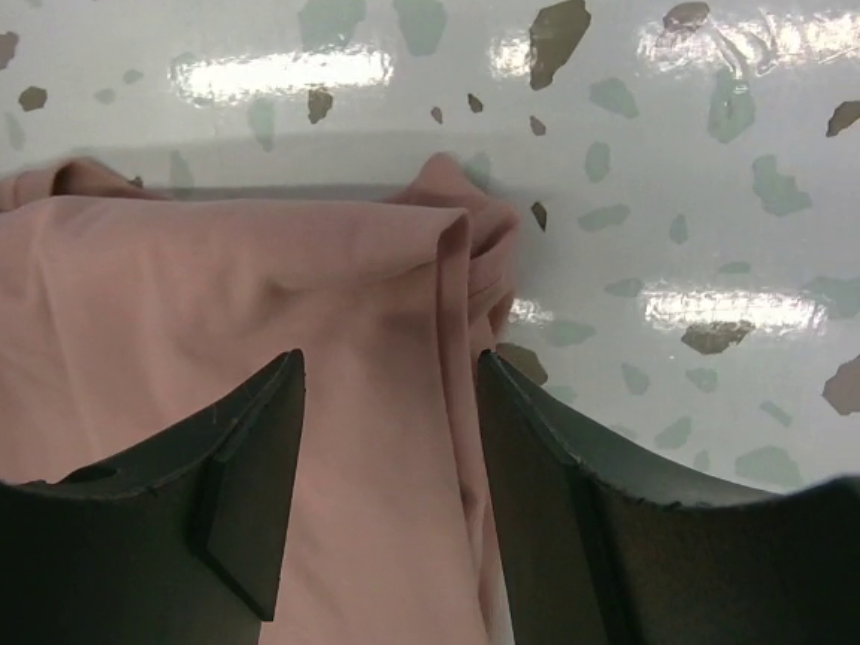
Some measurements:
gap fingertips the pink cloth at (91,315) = 9.8 centimetres.
